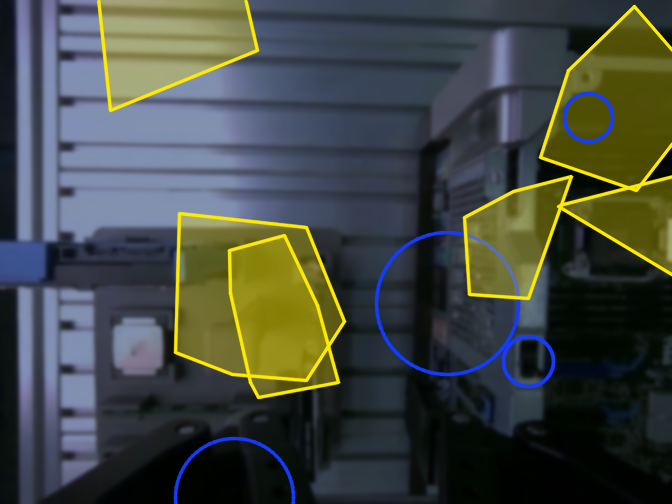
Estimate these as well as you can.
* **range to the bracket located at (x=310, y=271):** 24.9 cm
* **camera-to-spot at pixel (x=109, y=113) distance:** 36.7 cm
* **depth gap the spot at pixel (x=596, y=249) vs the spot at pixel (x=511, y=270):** 14.4 cm
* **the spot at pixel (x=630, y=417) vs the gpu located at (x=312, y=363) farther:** the spot at pixel (x=630, y=417)
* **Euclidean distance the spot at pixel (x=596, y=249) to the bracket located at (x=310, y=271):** 26.8 cm
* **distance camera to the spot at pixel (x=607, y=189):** 35.9 cm
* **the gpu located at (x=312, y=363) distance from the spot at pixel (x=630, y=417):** 29.7 cm
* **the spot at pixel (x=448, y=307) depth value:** 31.9 cm
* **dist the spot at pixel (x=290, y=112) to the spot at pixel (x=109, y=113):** 16.2 cm
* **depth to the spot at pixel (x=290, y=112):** 36.9 cm
